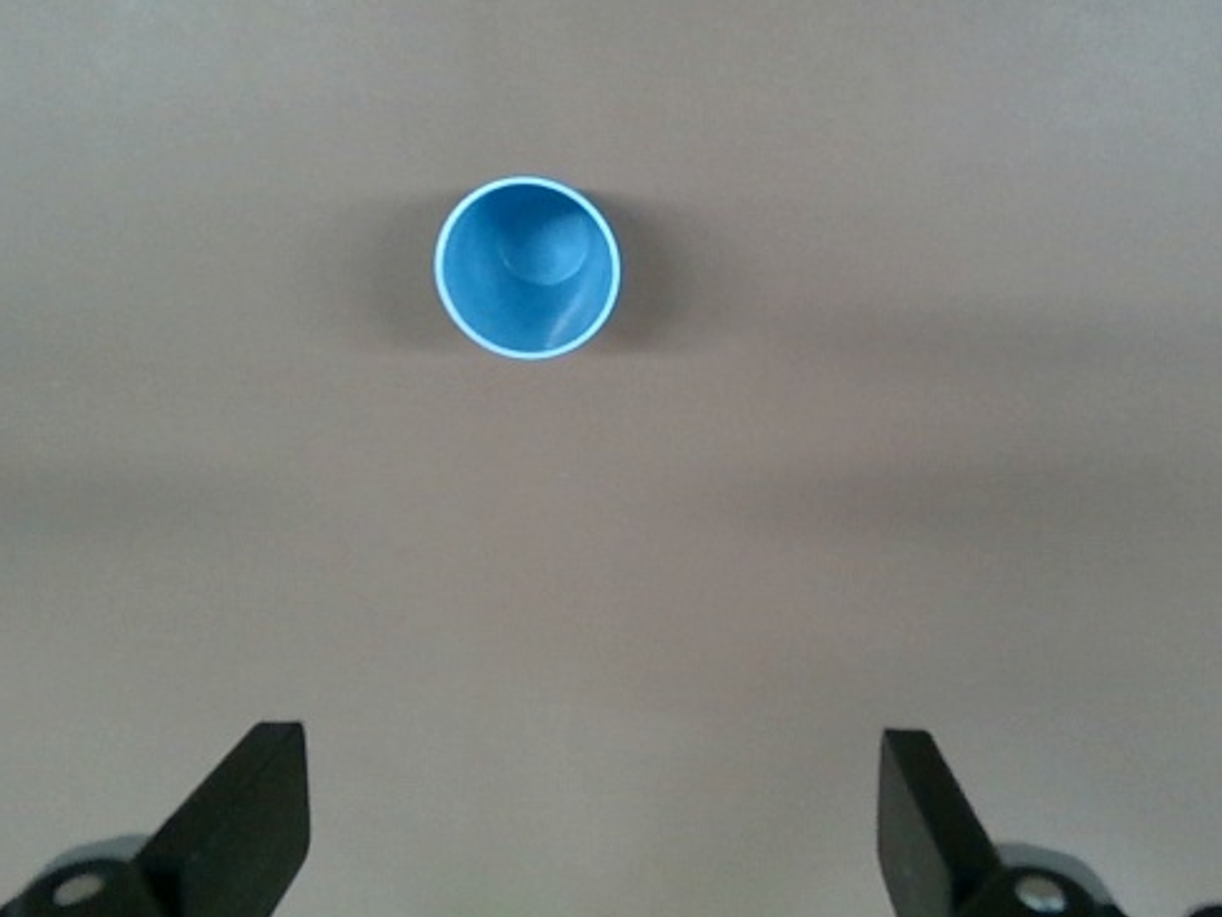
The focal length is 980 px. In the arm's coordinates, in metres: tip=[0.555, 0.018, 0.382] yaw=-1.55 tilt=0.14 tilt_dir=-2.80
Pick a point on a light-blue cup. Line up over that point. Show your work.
Light-blue cup: pixel (527, 258)
Going straight down, the gripper lands at: (607, 331)
Offset right in the picture: about -0.040 m
Offset up in the picture: about 0.041 m
Picture right, in the arm's axes = (cos(yaw), sin(yaw)) = (cos(-1.55), sin(-1.55)) = (0.021, -1.000)
Picture up, in the arm's axes = (-sin(yaw), cos(yaw)) = (1.000, 0.021)
Move = offset right * picture right + offset up * picture up = -0.040 * (0.021, -1.000) + 0.041 * (1.000, 0.021) = (0.040, 0.041) m
Target = tip + move = (0.555, 0.018) + (0.040, 0.041) = (0.595, 0.059) m
Distance to move = sqrt(0.040^2 + 0.041^2) = 0.057 m
Lined up before the move (within 0.02 m)? 0.057 >= 0.02, so no
